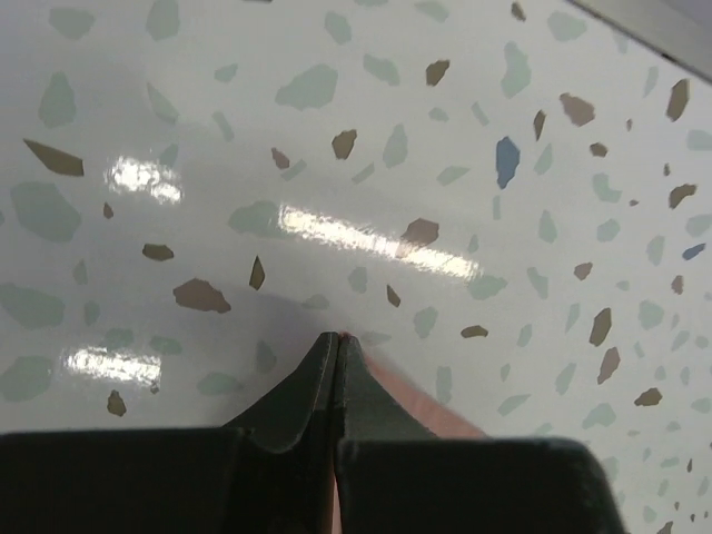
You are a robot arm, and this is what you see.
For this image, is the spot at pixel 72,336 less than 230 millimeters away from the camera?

yes

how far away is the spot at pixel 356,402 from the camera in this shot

87 millimeters

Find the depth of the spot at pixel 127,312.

156 millimeters

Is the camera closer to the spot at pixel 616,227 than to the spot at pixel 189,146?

no

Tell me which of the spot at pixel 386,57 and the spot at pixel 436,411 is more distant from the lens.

the spot at pixel 436,411

